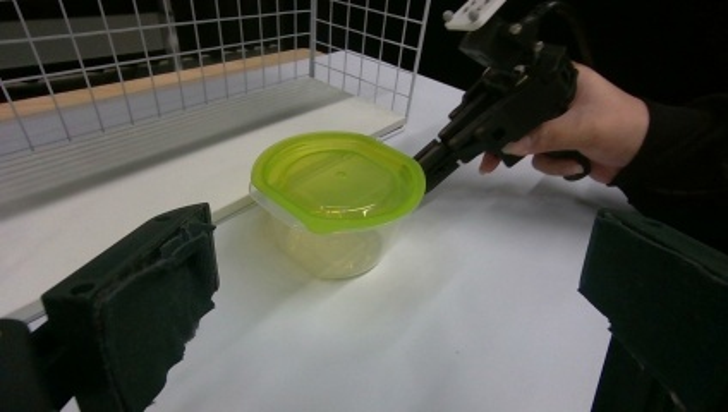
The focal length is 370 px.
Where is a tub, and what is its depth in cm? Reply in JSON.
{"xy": [339, 201], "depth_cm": 21.3}
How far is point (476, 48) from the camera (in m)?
0.249
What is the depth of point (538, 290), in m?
0.256
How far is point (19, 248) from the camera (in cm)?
21.4
